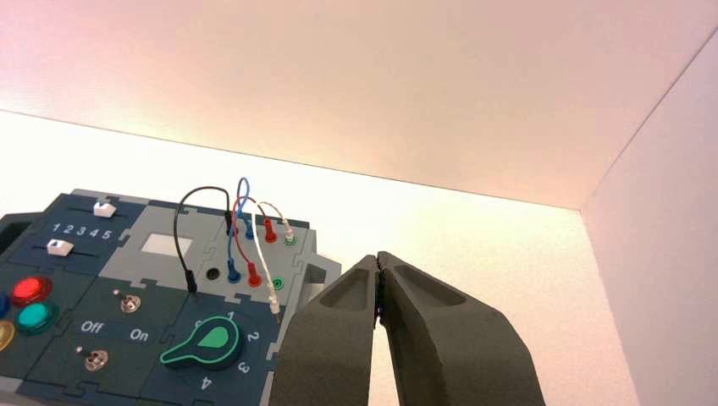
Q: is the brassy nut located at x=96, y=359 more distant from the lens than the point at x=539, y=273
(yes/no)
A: no
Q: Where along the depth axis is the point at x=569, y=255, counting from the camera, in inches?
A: 20.6 in
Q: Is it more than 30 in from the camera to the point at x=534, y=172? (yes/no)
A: no
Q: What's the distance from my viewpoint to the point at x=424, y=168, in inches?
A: 23.2 in
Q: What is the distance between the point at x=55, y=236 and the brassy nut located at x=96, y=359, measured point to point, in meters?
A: 0.165 m
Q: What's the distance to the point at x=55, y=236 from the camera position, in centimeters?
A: 39.2 cm
